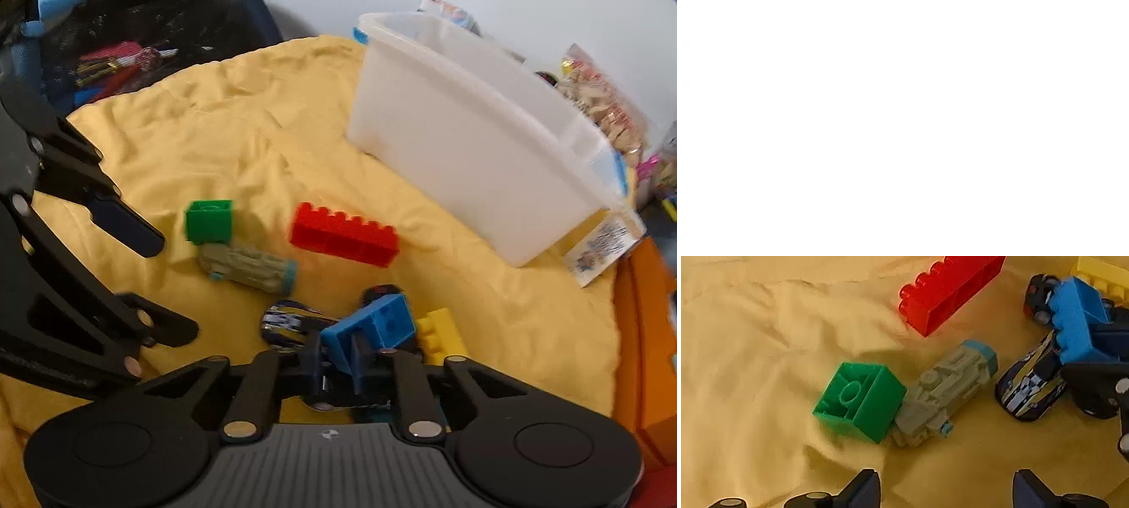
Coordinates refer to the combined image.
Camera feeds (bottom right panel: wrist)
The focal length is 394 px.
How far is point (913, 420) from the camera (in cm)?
17.8
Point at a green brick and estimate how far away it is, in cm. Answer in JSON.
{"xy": [859, 400], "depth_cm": 16.8}
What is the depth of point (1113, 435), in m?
0.198
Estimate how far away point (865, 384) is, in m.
0.171
